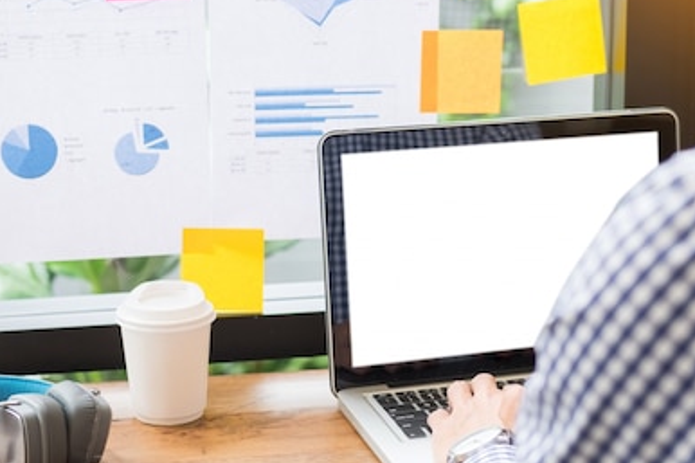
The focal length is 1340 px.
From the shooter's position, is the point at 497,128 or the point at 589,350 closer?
the point at 589,350

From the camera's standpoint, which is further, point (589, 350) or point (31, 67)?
point (31, 67)

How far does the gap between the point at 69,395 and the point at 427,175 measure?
1.45 ft

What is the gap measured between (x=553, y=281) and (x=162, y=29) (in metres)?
0.55

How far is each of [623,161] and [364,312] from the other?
34 centimetres

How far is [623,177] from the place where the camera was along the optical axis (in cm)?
149

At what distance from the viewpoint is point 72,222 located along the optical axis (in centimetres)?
161

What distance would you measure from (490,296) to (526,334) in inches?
2.6

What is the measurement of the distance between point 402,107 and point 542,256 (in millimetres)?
288

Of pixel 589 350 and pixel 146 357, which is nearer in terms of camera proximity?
pixel 589 350

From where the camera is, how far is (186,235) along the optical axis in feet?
5.33

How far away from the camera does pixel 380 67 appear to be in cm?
164

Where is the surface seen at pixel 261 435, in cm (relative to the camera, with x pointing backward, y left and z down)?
(-140, 9, 21)

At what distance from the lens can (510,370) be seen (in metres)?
1.50

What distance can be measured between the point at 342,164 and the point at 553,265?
0.26 metres

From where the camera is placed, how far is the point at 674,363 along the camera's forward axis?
2.11 ft

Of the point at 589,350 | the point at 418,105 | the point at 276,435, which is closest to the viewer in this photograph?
the point at 589,350

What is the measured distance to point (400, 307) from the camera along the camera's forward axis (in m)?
1.45

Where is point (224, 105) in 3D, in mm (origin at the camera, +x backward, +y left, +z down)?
(-1617, 148, -152)

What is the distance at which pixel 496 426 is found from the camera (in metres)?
1.20

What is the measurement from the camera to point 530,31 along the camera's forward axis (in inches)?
65.0

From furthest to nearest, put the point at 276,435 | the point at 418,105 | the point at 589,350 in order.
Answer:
the point at 418,105 → the point at 276,435 → the point at 589,350

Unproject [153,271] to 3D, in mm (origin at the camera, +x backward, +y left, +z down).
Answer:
(-1662, 239, 49)
